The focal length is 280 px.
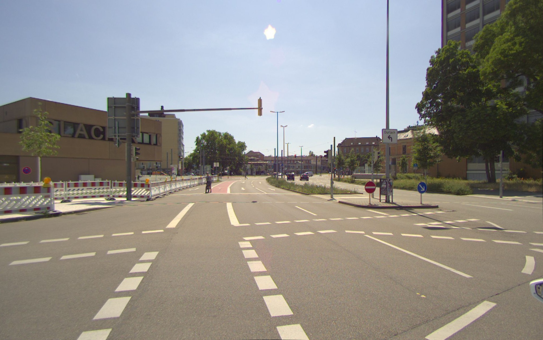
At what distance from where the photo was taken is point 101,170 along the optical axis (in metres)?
28.0

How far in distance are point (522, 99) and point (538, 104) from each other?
1782mm

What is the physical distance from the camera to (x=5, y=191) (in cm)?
954

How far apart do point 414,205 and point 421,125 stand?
1969 cm

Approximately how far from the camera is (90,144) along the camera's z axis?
27.0 meters

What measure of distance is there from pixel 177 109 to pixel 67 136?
15.2m

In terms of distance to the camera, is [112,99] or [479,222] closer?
[479,222]

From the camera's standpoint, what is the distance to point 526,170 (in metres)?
37.4

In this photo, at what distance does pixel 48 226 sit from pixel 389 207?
12.6 metres

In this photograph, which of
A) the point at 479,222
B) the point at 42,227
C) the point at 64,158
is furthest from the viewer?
the point at 64,158

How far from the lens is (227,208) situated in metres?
11.4

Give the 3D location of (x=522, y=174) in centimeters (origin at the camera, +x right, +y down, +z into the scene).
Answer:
(3378, 32, 3773)

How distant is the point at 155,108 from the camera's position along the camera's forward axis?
16.9 metres

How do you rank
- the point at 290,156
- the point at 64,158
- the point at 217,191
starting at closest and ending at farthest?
the point at 217,191, the point at 64,158, the point at 290,156

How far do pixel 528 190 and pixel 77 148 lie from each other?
40165 mm

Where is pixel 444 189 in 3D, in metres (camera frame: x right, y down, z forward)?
(15.97, 1.53, 26.01)

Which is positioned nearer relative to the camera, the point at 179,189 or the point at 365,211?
the point at 365,211

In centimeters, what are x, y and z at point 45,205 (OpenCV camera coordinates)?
(-855, 120, 1043)

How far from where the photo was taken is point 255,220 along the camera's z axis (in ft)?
28.9

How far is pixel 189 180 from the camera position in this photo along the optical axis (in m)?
34.5

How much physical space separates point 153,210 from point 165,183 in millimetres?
12351

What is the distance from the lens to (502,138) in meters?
27.3

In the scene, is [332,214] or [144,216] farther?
[332,214]
